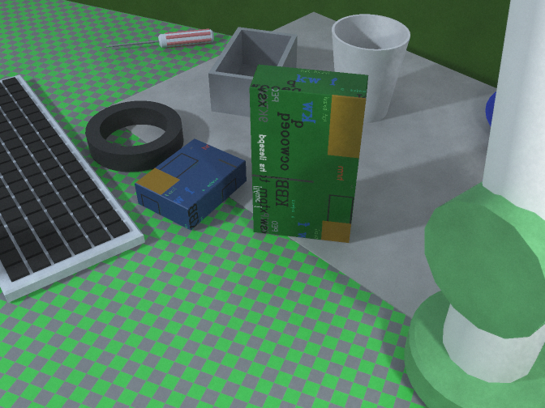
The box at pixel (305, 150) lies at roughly 538 mm from the camera.
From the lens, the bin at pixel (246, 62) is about 859 mm away.
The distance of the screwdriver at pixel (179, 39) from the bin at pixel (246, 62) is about 110 mm.
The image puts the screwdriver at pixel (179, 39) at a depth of 892 mm.
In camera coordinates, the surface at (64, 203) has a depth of 631 mm.
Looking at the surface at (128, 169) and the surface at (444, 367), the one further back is the surface at (128, 169).
